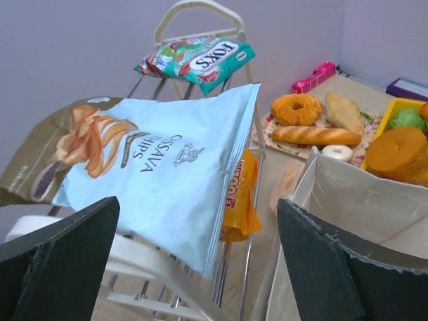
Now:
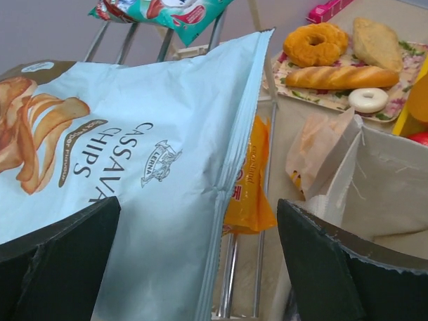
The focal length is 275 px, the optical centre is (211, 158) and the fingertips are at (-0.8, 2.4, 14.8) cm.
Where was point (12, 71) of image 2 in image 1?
[79, 102]
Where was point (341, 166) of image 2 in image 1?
[303, 177]
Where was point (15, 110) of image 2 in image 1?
[88, 124]
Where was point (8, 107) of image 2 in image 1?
[82, 122]
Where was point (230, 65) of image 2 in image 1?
[234, 102]
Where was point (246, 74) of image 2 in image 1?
[244, 107]
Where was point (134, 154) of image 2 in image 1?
[171, 148]
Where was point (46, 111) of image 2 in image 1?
[111, 124]
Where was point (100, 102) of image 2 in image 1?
[145, 122]
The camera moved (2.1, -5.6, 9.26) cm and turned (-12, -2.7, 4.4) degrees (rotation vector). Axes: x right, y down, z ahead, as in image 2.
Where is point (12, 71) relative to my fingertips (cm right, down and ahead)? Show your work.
Same point in image 1: (79, 102)
Lens distortion: small
With the camera's turn undone = (79, 102) rotated by (12, 2.7, -4.4) degrees = (81, 51)
Parallax in x = 81 − 12 = 69 px
Pixels from centre = 81 − 211 = -130 px
Depth = (focal length × move right − pixels from centre × move ahead) / parallax = (275 × 2.1 − (-130) × 9.26) / 69 = (577.5 − (-1203.8)) / 69 = 1781.3 / 69 = 25.8 cm
Right of the camera ≈ -19.0 cm
Down from the camera ≈ -8.4 cm
From the fingertips = (right, down, depth) − fingertips = (-19.0, -8.4, 25.8) − (-0.8, 2.4, 14.8) = (-18.2, -10.8, 11.0) cm
Would the fingertips close on that exact spot? no
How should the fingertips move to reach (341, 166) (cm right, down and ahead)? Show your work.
Same point in image 1: (303, 177)
Lens distortion: small
With the camera's turn undone = (303, 177) rotated by (12, 2.7, -4.4) degrees = (318, 111)
Parallax in y = 111 − 166 = -55 px
Pixels from centre = 111 − 158 = -47 px
Depth = (focal length × move down − pixels from centre × move ahead) / parallax = (275 × (-5.6) − (-47) × 9.26) / (-55) = (-1540 − (-435.22)) / (-55) = -1104.78 / (-55) = 20.1 cm
Right of the camera = (x − centre x) × depth / focal length = (341 − 211) × 20.1 / 275 = 9.5 cm
Down from the camera = (y − centre y) × depth / focal length = (166 − 158) × 20.1 / 275 = 0.6 cm
From the fingertips = (right, down, depth) − fingertips = (9.5, 0.6, 20.1) − (-0.8, 2.4, 14.8) = (10.3, -1.8, 5.3) cm
Would the fingertips close on that exact spot? no
